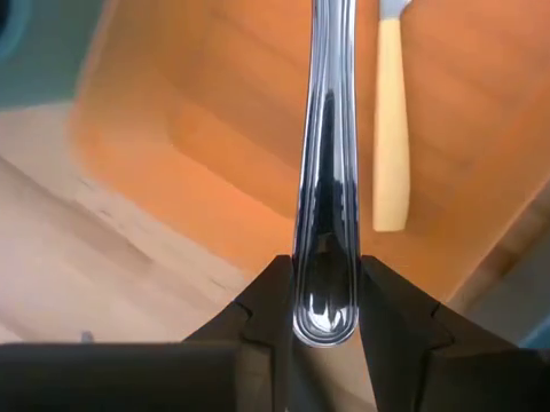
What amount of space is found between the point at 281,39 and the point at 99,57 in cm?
12.0

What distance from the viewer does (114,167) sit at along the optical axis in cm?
26.0

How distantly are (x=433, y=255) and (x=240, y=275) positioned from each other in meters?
0.12

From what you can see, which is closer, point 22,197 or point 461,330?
point 461,330

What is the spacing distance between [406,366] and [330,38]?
78mm

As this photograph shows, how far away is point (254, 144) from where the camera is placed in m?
0.23

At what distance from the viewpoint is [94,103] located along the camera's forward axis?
0.25 meters

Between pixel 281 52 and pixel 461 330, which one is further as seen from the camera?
pixel 281 52

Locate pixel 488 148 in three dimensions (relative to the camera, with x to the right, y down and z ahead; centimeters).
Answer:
(11.3, -3.1, 19.1)

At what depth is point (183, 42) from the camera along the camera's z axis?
22.3 cm

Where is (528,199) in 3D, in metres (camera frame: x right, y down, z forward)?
(0.137, -0.003, 0.192)

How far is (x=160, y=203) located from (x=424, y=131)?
0.17 m

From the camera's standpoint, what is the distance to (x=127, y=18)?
0.23 metres

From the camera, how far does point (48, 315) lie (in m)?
0.31

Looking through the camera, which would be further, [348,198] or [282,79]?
[282,79]

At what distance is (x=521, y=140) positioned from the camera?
18.5cm

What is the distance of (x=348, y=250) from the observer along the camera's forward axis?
0.10m
